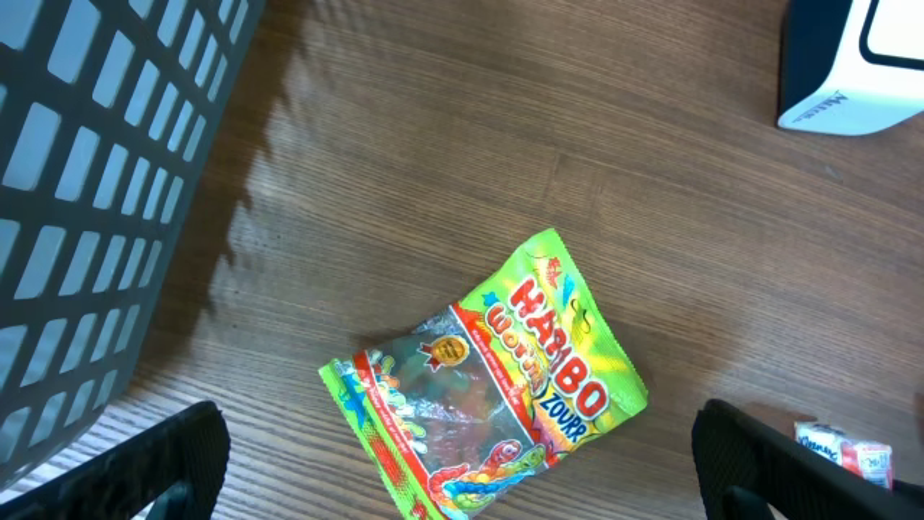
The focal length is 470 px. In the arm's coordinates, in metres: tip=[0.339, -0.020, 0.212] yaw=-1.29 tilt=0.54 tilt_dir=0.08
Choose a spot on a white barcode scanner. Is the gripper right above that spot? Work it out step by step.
White barcode scanner: at (852, 59)
Going straight down, the gripper lands at: (422, 338)
Offset right in the picture ≈ 0.271 m
Offset up in the picture ≈ 0.181 m
Picture right, in the arm's axes = (cos(yaw), sin(yaw)) = (cos(-1.29), sin(-1.29)) = (0.277, -0.961)
Picture up, in the arm's axes = (-sin(yaw), cos(yaw)) = (0.961, 0.277)
Move = offset right × picture right + offset up × picture up = 0.271 × (0.277, -0.961) + 0.181 × (0.961, 0.277) = (0.249, -0.210) m
Goal = tip + move = (0.339, -0.020) + (0.249, -0.210) = (0.588, -0.230) m
Length of the move = √(0.249² + (-0.210)²) = 0.326 m
Lined up (within 0.02 m)? 0.326 ≥ 0.02, so no
